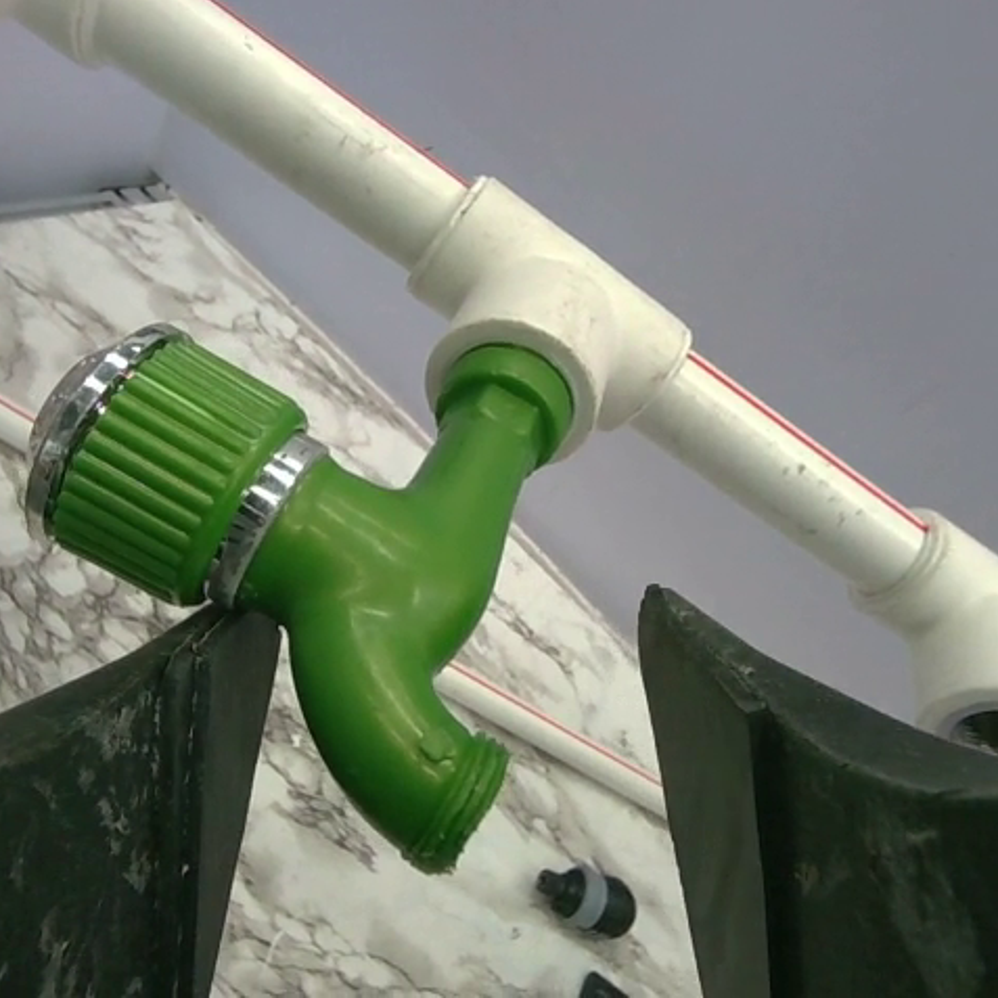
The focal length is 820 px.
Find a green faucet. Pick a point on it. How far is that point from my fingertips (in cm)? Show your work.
Where the fingertips would meet: at (453, 609), depth ≈ 14.9 cm
Green faucet: at (178, 475), depth ≈ 11.3 cm
Ahead = object depth - fingertip depth = 11.3 - 14.9 = -3.6 cm
Right of the fingertips ≈ -3.7 cm
Down from the fingertips ≈ -2.3 cm
Straight-line distance = √(ahead² + right² + down²) = √((-3.6)² + (-3.7)² + (-2.3)²) = 5.7 cm
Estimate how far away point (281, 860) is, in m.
0.466
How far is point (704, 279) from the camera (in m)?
0.600
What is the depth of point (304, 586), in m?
0.122
